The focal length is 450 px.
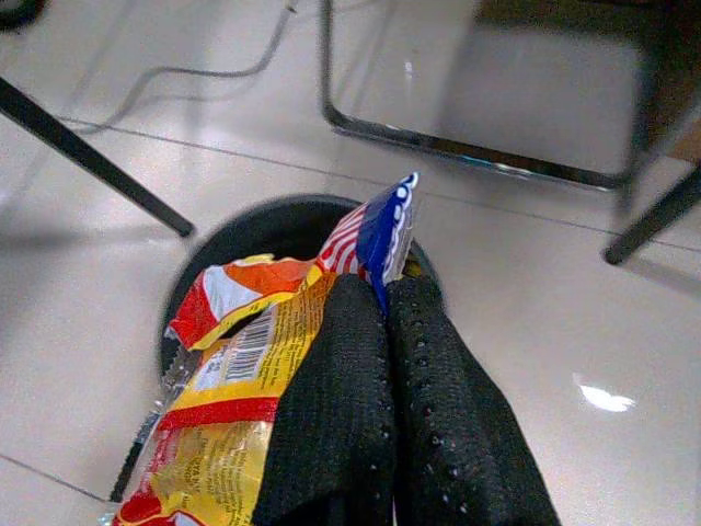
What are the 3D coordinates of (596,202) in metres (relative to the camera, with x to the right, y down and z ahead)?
(0.352, -0.077, 0.645)

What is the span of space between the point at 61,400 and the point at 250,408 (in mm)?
687

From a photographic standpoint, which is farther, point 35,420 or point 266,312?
point 35,420

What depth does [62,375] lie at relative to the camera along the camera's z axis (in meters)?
0.667

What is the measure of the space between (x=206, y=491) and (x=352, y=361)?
8.6cm

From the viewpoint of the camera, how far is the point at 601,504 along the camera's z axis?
20.92 inches

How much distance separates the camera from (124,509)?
143 mm

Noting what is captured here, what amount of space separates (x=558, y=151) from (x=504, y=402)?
0.709 meters

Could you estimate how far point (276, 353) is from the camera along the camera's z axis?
0.428 feet

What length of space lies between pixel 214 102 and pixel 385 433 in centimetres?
83.7

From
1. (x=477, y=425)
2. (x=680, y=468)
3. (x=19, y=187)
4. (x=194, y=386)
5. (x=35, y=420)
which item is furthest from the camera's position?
(x=19, y=187)

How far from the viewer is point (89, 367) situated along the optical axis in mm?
665

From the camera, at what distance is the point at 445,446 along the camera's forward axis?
55mm

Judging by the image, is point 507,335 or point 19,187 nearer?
point 507,335

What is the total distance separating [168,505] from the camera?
13.2 centimetres

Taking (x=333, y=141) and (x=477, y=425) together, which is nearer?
(x=477, y=425)

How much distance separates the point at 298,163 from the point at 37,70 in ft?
1.926

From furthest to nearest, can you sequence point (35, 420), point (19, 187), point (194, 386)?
point (19, 187) > point (35, 420) > point (194, 386)

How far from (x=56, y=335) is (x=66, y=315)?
1.33 inches

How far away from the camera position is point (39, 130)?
0.447 meters

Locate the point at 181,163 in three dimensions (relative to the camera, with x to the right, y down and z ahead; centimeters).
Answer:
(-29.5, -15.7, 76.4)

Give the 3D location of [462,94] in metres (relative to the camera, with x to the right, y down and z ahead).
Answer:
(0.182, -0.265, 0.738)

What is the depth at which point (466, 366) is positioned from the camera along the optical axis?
66mm
